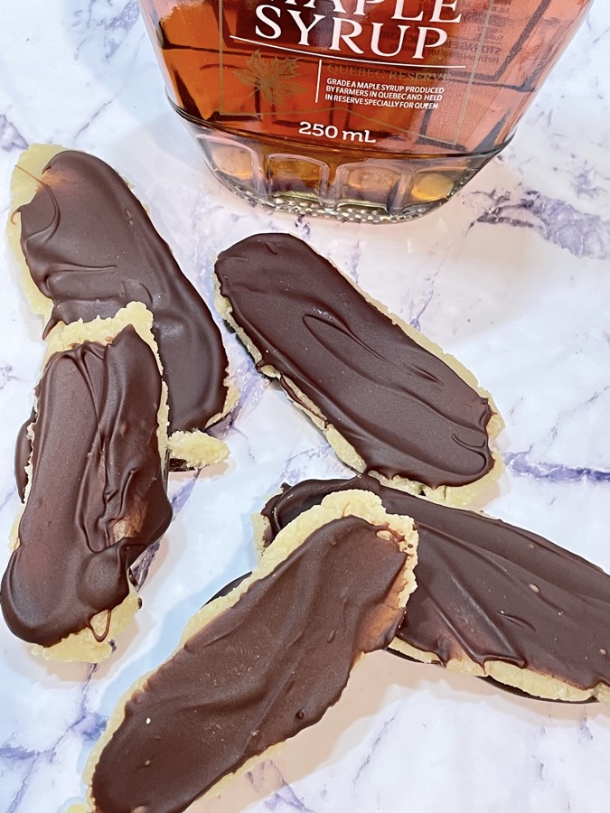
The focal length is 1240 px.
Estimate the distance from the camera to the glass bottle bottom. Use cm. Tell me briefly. Around 27.3 centimetres.
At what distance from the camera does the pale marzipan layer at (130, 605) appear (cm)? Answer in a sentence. I'd say 23.9 centimetres.
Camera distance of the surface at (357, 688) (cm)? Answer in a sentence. It's 24.2 centimetres away.
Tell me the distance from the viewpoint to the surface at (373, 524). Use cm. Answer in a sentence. The depth is 23.7 centimetres.
